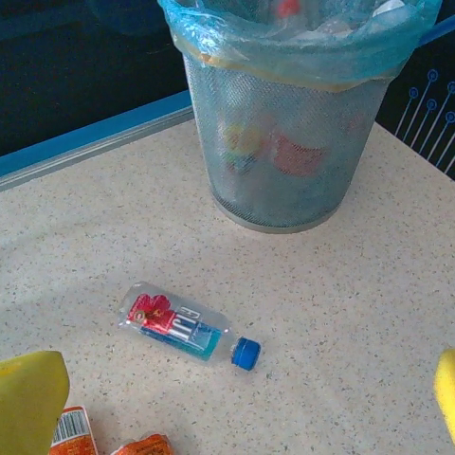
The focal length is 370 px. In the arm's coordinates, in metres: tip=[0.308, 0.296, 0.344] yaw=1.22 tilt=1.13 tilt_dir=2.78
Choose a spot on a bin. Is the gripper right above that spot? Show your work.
Bin: pixel (286, 141)
Going straight down, the gripper lands: below the picture
Offset right in the picture ≈ 0.042 m
Offset up in the picture ≈ 0.259 m
Picture right, in the arm's axes = (cos(yaw), sin(yaw)) = (cos(1.22), sin(1.22)) = (0.344, 0.939)
Picture up, in the arm's axes = (-sin(yaw), cos(yaw)) = (-0.939, 0.344)
Move = offset right × picture right + offset up × picture up = 0.042 × (0.344, 0.939) + 0.259 × (-0.939, 0.344) = (-0.229, 0.129) m
Goal = tip + move = (0.308, 0.296) + (-0.229, 0.129) = (0.079, 0.425) m
Distance to move = √((-0.229)² + 0.129²) = 0.263 m
Lined up (within 0.02 m)? 0.263 ≥ 0.02, so no
